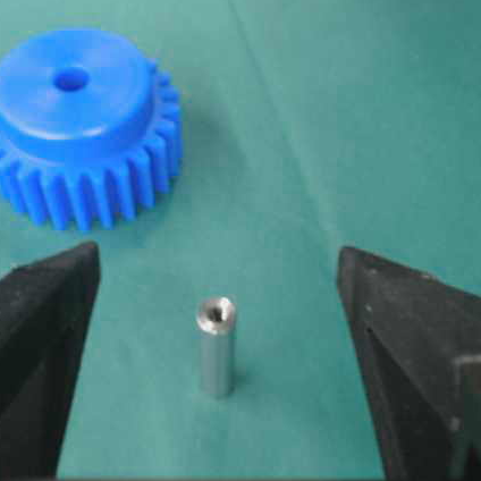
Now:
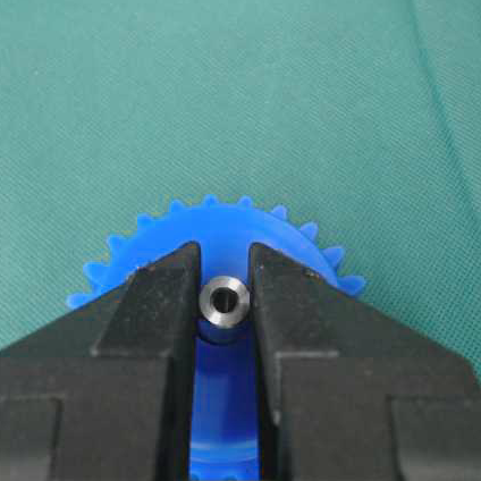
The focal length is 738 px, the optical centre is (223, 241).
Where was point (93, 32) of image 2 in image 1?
out of view
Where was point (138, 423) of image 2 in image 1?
on the gripper
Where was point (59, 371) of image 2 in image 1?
on the gripper
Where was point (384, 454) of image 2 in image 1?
on the gripper
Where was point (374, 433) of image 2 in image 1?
on the gripper
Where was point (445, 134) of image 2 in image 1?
[238, 21]
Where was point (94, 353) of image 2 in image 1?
on the gripper
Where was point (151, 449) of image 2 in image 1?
on the gripper
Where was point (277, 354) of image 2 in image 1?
on the gripper
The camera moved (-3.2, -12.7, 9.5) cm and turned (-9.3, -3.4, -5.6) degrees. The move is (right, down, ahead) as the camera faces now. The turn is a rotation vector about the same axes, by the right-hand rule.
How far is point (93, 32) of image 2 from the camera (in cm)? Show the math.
Same point in image 1: out of view, so can't triangulate
Depth ≈ 26.1 cm
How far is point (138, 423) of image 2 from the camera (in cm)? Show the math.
Same point in image 1: it moves with the camera, so can't triangulate
Depth ≈ 8.3 cm
